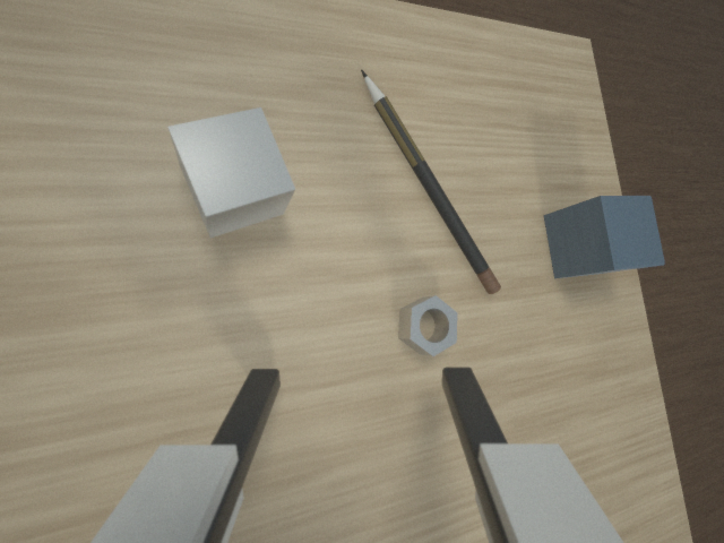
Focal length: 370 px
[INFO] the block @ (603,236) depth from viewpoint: 0.194 m
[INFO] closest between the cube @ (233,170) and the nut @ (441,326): the cube
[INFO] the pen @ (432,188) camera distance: 0.196 m
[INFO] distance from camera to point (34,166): 0.143 m
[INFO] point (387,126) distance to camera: 0.196 m
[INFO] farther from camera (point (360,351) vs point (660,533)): point (660,533)
